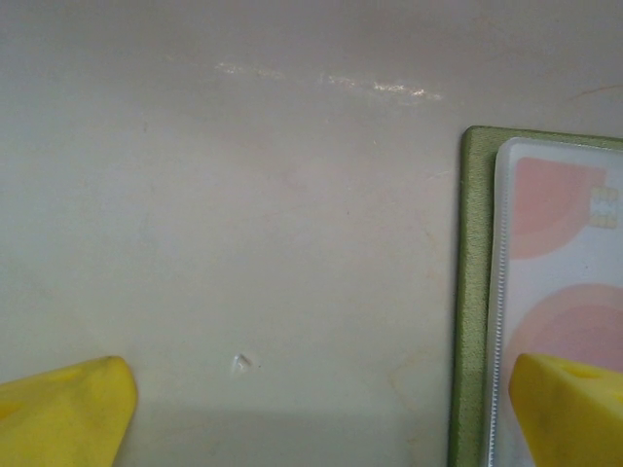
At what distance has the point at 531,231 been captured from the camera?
110 millimetres

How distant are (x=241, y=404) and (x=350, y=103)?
8.6cm

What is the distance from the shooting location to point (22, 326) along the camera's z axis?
93 mm

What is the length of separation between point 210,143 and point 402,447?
9.6 cm

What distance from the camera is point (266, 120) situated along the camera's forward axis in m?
0.104

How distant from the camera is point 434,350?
0.342 feet

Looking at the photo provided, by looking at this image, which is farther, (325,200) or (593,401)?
(325,200)

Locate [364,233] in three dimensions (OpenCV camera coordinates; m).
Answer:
(0.014, 0.000, 0.105)

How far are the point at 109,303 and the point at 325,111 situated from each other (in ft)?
0.249

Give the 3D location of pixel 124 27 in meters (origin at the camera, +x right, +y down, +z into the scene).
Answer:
(-0.050, -0.055, 0.102)

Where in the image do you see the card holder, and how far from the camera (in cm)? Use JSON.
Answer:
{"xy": [475, 293], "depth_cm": 10.6}

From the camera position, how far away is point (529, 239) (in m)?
0.110

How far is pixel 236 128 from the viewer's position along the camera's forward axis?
103mm

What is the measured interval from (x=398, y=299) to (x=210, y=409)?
56 millimetres

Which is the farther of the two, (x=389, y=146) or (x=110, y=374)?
(x=389, y=146)

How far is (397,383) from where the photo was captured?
10.2 cm

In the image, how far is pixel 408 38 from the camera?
11.1 cm

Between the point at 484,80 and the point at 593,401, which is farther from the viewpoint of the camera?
the point at 484,80
